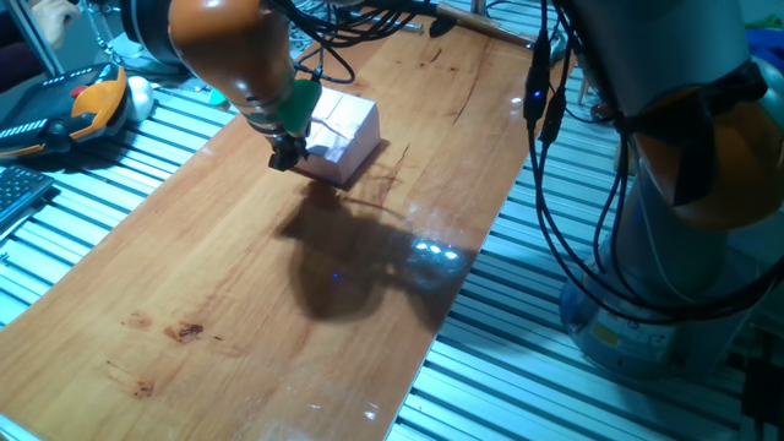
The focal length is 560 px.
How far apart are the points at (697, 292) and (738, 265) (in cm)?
6.4
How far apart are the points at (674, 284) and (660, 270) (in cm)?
2.2
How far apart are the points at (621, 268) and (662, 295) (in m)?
0.05
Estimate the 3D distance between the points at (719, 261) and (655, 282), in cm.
7.4
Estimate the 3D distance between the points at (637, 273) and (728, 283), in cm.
10.5
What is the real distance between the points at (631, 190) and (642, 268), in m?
0.10
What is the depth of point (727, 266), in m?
0.65
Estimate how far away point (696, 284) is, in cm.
65.0
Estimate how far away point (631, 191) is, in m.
0.69
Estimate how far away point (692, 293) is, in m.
0.65
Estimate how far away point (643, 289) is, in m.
0.67
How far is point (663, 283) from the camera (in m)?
0.66
